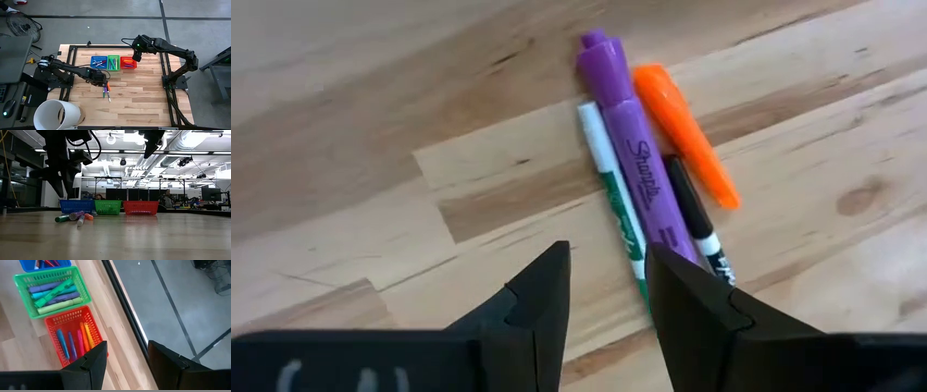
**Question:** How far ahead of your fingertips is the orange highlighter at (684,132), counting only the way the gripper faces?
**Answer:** 6.5 cm

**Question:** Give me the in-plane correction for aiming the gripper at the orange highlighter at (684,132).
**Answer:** 3.7 cm to the right / 2.9 cm up

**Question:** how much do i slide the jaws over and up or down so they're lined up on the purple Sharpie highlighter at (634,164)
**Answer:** 1.3 cm to the right / 1.8 cm up

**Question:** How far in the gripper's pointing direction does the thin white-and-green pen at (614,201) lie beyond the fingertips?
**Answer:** 5.8 cm

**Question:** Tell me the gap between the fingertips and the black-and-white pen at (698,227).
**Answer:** 8.4 cm

